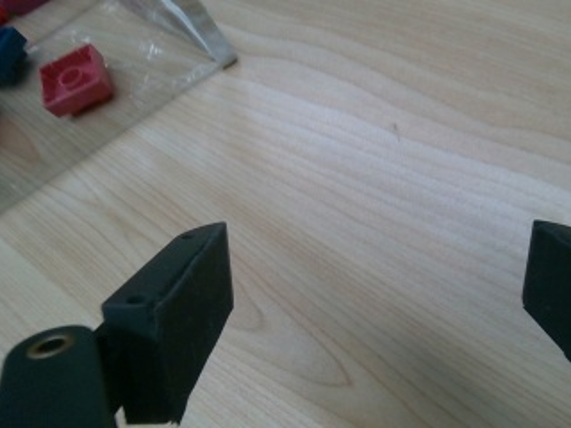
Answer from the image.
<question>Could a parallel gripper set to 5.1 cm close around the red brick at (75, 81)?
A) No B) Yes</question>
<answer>B</answer>
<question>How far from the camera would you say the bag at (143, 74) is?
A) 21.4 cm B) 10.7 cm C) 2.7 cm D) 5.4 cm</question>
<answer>A</answer>
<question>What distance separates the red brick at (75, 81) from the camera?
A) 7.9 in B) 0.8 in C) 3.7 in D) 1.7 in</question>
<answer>A</answer>
